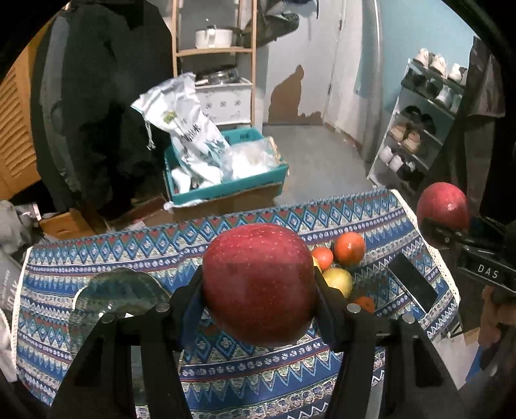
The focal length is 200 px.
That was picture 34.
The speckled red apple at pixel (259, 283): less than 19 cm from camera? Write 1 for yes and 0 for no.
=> 1
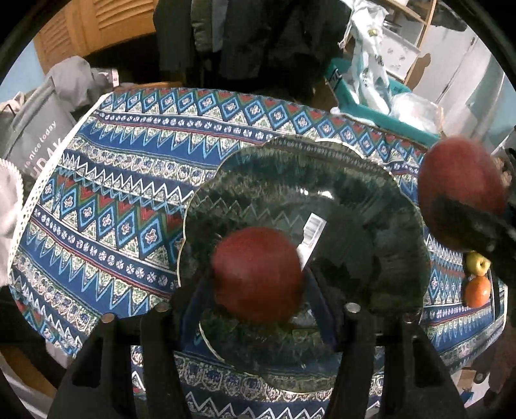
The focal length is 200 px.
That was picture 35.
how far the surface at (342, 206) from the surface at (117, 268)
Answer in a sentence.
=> The segment joining the surface at (342, 206) and the surface at (117, 268) has a length of 26.1 cm.
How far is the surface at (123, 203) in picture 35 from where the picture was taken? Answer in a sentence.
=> Measured from the camera, the surface at (123, 203) in picture 35 is 19.8 cm away.
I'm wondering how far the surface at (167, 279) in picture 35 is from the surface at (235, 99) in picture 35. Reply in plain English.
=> Straight-line distance, the surface at (235, 99) in picture 35 to the surface at (167, 279) in picture 35: 25.7 cm.
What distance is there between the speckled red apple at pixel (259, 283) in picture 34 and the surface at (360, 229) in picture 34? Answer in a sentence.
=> distance from the speckled red apple at pixel (259, 283) in picture 34 to the surface at (360, 229) in picture 34 is roughly 42.2 cm
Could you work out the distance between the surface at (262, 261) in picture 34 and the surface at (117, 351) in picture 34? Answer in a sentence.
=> The real-world distance between the surface at (262, 261) in picture 34 and the surface at (117, 351) in picture 34 is approximately 7.4 cm.
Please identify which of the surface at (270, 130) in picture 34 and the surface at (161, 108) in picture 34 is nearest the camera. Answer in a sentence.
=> Of the two, the surface at (270, 130) in picture 34 and the surface at (161, 108) in picture 34, the one nearest the camera is the surface at (161, 108) in picture 34.
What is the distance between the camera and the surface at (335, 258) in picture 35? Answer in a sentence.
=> The surface at (335, 258) in picture 35 is at a depth of 19.5 cm.
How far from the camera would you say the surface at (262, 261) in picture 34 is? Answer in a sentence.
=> The surface at (262, 261) in picture 34 appears at a camera distance of 8.6 cm.
